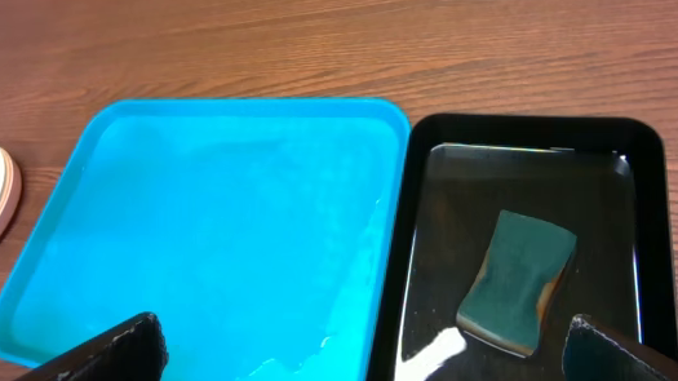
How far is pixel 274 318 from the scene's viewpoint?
1.196 feet

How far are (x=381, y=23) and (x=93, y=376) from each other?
46.9cm

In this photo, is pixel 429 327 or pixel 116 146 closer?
pixel 429 327

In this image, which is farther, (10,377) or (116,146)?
(116,146)

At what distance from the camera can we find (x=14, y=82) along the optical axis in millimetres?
666

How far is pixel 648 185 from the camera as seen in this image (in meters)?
0.29

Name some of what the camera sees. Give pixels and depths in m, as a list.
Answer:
- dark green sponge (514,280): 0.287 m

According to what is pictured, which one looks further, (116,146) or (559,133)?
(116,146)

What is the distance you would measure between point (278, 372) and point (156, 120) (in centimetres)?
33.9

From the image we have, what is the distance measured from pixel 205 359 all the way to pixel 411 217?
8.47 inches

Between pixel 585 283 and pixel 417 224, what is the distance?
5.27 inches

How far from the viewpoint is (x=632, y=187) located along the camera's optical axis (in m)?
0.31

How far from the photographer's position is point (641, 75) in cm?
35.2

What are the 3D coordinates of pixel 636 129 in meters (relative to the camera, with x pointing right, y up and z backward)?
(0.220, 0.045, -0.296)

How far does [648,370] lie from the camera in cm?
6.7

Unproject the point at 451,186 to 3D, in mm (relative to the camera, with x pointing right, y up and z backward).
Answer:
(98, 3, -360)

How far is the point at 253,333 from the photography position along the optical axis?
365 millimetres

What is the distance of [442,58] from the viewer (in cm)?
42.8
